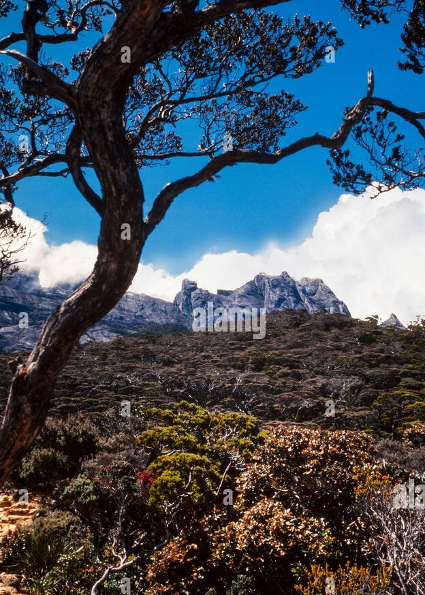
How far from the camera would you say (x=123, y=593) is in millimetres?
5947

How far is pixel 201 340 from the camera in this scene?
35134 mm

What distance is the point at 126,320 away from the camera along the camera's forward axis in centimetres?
6879

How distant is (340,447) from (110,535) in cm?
369

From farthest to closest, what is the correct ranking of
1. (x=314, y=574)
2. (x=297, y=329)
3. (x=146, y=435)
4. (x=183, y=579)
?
(x=297, y=329) > (x=146, y=435) > (x=183, y=579) > (x=314, y=574)

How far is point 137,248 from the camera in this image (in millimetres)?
2991

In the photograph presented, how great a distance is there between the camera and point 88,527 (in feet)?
25.8

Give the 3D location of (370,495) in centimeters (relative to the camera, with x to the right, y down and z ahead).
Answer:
(199, 251, 605)

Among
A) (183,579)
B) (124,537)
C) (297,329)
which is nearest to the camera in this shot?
(183,579)

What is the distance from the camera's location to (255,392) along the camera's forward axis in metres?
21.3

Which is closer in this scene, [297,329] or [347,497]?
[347,497]

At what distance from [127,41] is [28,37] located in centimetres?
195

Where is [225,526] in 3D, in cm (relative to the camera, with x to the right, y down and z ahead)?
(17, 305, 638)

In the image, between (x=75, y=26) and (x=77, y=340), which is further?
(x=75, y=26)

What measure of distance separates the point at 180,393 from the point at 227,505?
43.4ft

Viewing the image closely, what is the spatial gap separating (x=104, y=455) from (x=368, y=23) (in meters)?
7.50

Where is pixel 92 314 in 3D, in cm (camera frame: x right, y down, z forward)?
(-68, 11, 292)

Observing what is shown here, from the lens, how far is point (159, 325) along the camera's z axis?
55.0 m

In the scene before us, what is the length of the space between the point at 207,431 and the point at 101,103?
8.19 meters

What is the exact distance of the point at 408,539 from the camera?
4034 mm

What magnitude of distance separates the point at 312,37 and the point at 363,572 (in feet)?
18.1

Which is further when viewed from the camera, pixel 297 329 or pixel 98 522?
pixel 297 329

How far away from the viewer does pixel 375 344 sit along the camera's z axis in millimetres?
34059
